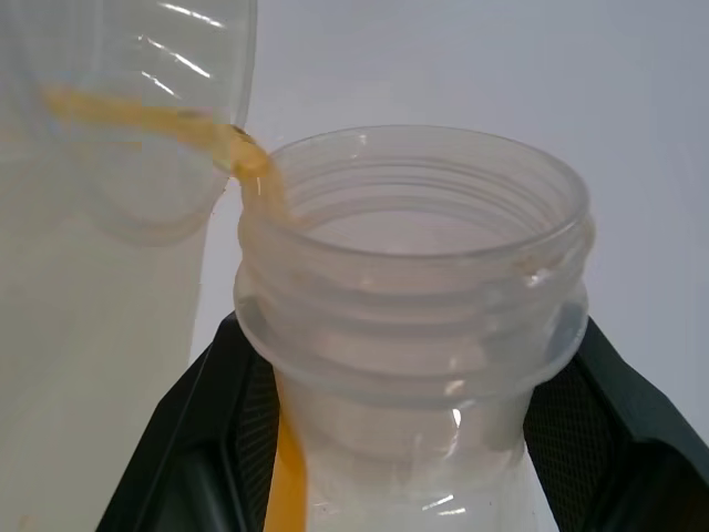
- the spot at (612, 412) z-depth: 6.1 centimetres.
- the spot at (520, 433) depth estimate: 8.0 centimetres.
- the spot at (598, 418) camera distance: 6.2 centimetres.
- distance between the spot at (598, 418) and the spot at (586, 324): 1.8 centimetres.
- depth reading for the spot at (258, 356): 7.1 centimetres.
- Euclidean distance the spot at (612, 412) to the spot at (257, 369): 5.2 centimetres.
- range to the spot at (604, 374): 6.6 centimetres.
